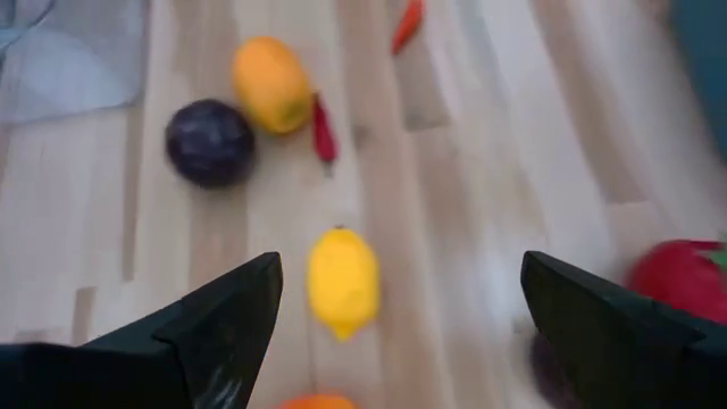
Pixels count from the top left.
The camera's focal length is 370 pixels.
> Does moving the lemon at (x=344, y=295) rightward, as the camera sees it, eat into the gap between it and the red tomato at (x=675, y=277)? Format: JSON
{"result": "yes"}
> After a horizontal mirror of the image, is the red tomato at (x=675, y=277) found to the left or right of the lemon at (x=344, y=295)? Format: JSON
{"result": "left"}
